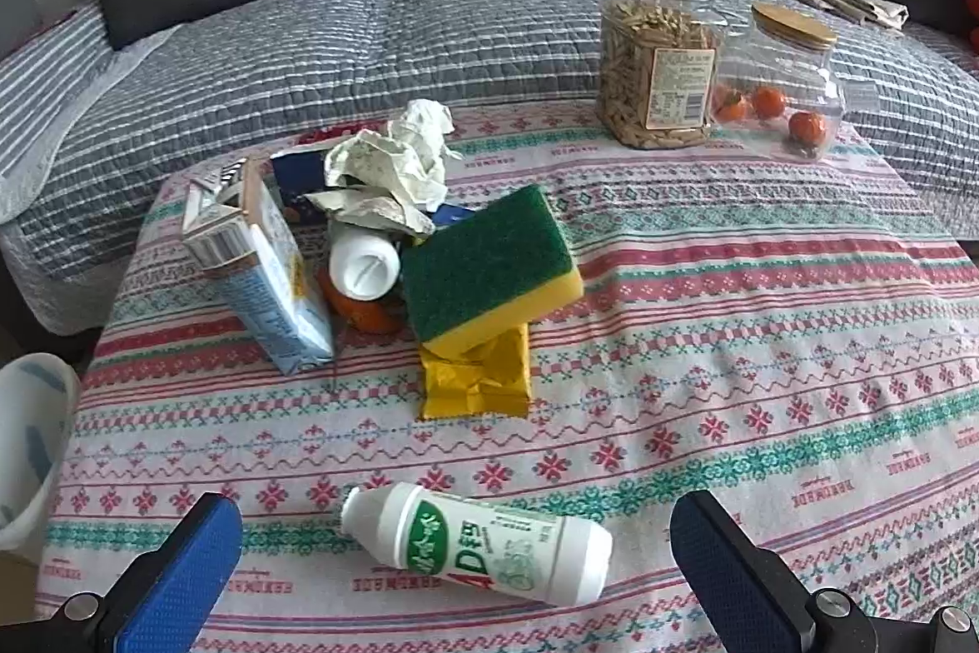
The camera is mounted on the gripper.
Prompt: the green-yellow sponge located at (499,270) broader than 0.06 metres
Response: yes

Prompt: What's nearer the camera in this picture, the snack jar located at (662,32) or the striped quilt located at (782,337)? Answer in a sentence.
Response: Of the snack jar located at (662,32) and the striped quilt located at (782,337), the lower depth value goes to the striped quilt.

